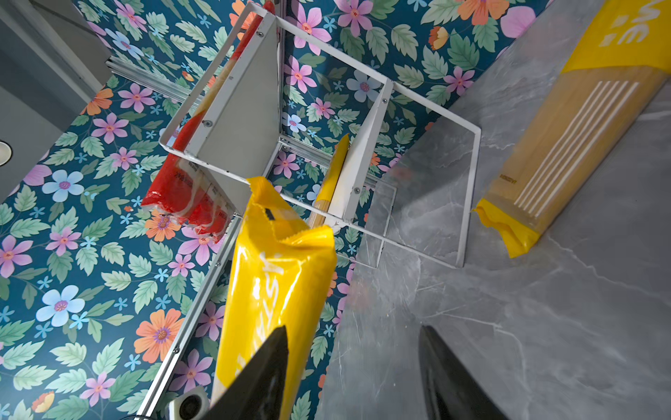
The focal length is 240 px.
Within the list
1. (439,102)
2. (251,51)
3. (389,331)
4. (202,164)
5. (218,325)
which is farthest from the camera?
(218,325)

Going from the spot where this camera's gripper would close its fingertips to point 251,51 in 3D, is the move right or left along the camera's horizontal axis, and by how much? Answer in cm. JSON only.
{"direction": "left", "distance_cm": 11.8}

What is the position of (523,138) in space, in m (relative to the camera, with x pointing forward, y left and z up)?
(0.241, -0.176, 0.061)

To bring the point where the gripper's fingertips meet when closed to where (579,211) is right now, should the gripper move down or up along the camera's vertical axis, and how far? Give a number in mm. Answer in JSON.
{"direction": "up", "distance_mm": 44}

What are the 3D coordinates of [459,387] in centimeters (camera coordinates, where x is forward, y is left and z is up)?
(6.2, -2.9, -4.6)

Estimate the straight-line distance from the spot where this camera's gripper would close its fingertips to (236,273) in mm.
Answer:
81

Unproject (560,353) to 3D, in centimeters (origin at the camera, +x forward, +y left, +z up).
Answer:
(16.9, -15.0, -10.2)

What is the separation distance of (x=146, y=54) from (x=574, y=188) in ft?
3.351

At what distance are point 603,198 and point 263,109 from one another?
0.418 m

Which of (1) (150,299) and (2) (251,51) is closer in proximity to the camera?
(2) (251,51)

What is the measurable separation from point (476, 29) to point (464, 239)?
34.0cm

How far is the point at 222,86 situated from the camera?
0.259 meters

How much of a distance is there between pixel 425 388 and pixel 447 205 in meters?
0.336

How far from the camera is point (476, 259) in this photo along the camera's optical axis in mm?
275

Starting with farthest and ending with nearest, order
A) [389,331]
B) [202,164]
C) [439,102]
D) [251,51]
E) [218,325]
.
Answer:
[218,325]
[439,102]
[389,331]
[251,51]
[202,164]

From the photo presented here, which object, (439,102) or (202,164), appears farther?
(439,102)

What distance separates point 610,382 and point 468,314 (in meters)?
0.121

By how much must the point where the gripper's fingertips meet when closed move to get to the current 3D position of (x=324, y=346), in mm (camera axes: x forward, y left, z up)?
(629, 81, -365)

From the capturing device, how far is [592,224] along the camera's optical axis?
177mm

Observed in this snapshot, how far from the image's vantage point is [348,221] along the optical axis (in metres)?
0.263

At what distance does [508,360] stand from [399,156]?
60.9 centimetres

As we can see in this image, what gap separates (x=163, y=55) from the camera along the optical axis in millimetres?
676

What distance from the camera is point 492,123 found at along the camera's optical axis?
1.117ft

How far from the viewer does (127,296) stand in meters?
0.625

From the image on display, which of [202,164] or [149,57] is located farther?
[149,57]

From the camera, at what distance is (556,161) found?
0.196 metres

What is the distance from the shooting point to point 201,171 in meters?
0.279
